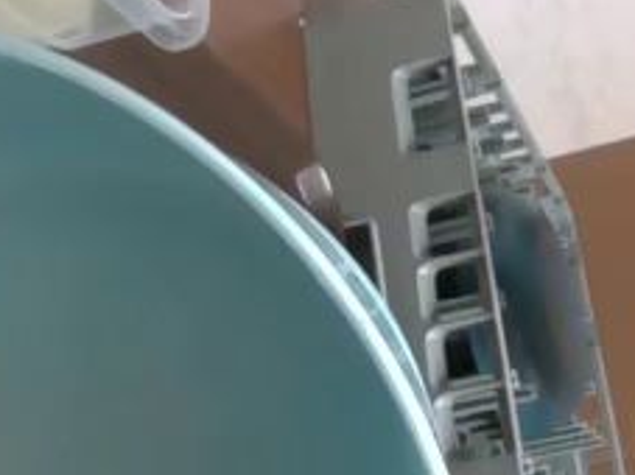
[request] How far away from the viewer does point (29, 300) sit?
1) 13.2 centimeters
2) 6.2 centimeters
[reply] 1
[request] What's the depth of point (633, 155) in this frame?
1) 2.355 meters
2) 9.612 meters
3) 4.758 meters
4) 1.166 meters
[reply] 4
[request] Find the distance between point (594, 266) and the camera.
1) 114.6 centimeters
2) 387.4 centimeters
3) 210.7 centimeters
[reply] 1
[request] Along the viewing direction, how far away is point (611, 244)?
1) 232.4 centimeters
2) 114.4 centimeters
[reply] 2
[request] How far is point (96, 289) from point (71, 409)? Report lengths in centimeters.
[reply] 1.9 centimeters
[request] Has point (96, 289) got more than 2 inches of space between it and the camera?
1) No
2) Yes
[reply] 2
